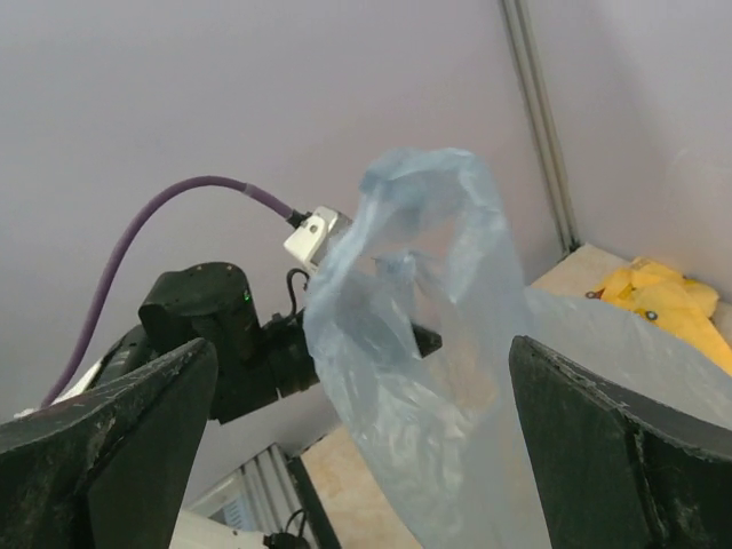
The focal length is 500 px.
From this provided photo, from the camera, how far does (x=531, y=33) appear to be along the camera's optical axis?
0.806 m

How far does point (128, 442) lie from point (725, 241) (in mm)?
842

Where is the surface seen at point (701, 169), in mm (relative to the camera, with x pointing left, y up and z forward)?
(-469, 146, 675)

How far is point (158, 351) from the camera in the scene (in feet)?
1.126

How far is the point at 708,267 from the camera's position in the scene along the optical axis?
76.3 cm

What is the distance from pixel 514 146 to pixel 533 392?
0.854 m

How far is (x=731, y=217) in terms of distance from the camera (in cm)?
67.7

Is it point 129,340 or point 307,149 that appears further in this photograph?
point 307,149

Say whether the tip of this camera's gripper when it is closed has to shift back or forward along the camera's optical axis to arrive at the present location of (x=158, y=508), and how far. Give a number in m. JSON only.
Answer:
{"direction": "back", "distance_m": 0.041}

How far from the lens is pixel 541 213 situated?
99.7cm

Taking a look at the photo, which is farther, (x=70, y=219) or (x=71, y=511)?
(x=70, y=219)

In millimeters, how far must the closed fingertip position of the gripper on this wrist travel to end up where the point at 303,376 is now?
235

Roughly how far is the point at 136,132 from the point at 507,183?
63.4cm

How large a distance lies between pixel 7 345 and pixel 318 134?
1.734ft

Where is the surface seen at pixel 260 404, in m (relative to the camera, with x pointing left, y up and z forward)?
(0.078, -0.096, 0.368)

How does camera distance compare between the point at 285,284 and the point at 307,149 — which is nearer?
the point at 307,149

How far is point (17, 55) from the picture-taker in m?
0.573

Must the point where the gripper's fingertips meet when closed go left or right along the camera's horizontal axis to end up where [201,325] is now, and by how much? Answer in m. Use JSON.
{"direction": "left", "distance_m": 0.103}

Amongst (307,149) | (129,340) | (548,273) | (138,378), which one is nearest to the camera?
(138,378)

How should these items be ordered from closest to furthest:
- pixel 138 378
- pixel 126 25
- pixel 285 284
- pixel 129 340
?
pixel 138 378 < pixel 129 340 < pixel 126 25 < pixel 285 284

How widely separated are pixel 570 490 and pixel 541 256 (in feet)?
3.254

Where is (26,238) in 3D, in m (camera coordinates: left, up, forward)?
(0.440, 0.047, 0.645)

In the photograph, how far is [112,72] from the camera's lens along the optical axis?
0.614 m

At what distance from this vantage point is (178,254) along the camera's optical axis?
0.731m

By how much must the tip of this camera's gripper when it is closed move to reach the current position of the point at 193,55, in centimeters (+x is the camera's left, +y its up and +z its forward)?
(22.2, 30.5, 49.4)

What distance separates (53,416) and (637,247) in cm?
96.9

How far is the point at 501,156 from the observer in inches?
35.56
